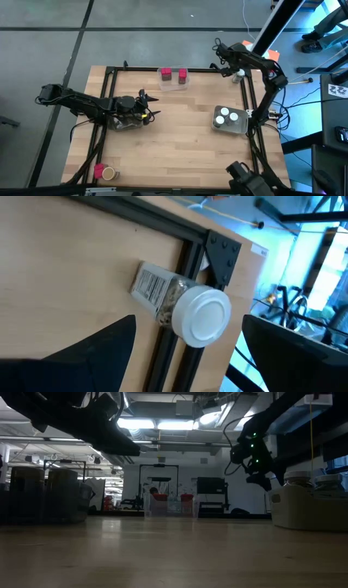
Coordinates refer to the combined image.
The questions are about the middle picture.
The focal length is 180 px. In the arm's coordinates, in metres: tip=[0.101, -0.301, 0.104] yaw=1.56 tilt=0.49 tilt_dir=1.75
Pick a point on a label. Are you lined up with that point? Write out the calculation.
Label: at (146, 285)
Spot straight below the gripper: (162, 304)
Offset right in the image ≈ 0.001 m
Offset up in the image ≈ 0.008 m
Image right, in the arm's axes = (cos(yaw), sin(yaw)) = (cos(1.56), sin(1.56)) = (0.011, 1.000)
Image up, in the arm's axes = (-sin(yaw), cos(yaw)) = (-1.000, 0.011)
Move = offset right * image right + offset up * image up = 0.001 * (0.011, 1.000) + 0.008 * (-1.000, 0.011) = (-0.008, 0.001) m
Target = tip + move = (0.101, -0.301) + (-0.008, 0.001) = (0.093, -0.300) m
Length of the move = sqrt((-0.008)^2 + 0.001^2) = 0.008 m
Lined up (within 0.02 m)? 0.008 < 0.02, so yes
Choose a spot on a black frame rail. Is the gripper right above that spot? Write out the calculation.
Black frame rail: at (163, 355)
Spot straight below the gripper: (162, 304)
Offset right in the image ≈ 0.031 m
Offset up in the image ≈ -0.099 m
Image right, in the arm's axes = (cos(yaw), sin(yaw)) = (cos(1.56), sin(1.56)) = (0.011, 1.000)
Image up, in the arm's axes = (-sin(yaw), cos(yaw)) = (-1.000, 0.011)
Move = offset right * image right + offset up * image up = 0.031 * (0.011, 1.000) + (-0.099) * (-1.000, 0.011) = (0.099, 0.030) m
Target = tip + move = (0.101, -0.301) + (0.099, 0.030) = (0.200, -0.271) m
Length of the move = sqrt(0.099^2 + 0.030^2) = 0.103 m
Lined up (within 0.02 m)? 0.103 >= 0.02, so no
